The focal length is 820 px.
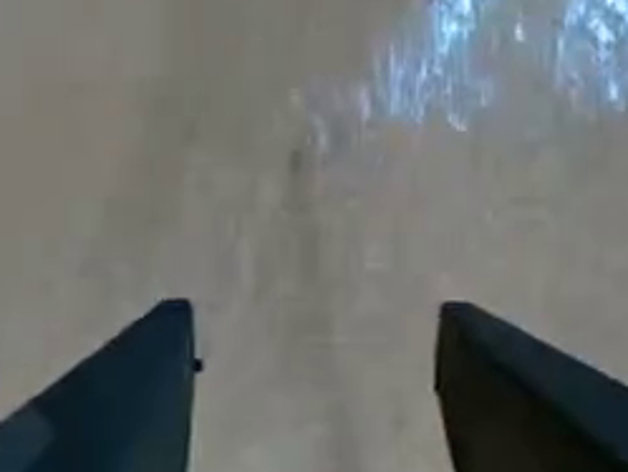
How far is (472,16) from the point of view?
0.532ft

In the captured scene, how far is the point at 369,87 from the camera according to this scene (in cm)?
15.8

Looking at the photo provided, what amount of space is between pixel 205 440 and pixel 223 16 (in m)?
0.079

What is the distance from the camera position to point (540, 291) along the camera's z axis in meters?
0.165

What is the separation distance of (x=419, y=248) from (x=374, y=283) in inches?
0.44

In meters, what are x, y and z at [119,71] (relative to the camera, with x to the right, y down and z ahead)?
(-0.036, -0.030, 0.148)

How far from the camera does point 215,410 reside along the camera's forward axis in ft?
0.501

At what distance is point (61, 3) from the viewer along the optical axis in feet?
0.476

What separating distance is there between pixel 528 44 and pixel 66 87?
90 millimetres

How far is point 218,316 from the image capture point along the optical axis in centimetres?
15.2

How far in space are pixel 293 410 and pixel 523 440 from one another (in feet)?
0.254

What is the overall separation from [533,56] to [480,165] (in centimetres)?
2.5

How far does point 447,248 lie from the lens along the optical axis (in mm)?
161

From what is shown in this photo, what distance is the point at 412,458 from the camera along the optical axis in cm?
16.0

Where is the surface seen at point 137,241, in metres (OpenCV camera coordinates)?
(-0.033, 0.001, 0.149)

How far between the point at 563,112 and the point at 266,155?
0.061 meters

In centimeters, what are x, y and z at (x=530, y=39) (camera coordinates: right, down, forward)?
(4.3, -3.9, 16.5)

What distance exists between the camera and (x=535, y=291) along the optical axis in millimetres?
165

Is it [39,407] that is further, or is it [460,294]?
[460,294]

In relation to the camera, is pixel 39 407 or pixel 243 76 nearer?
pixel 39 407
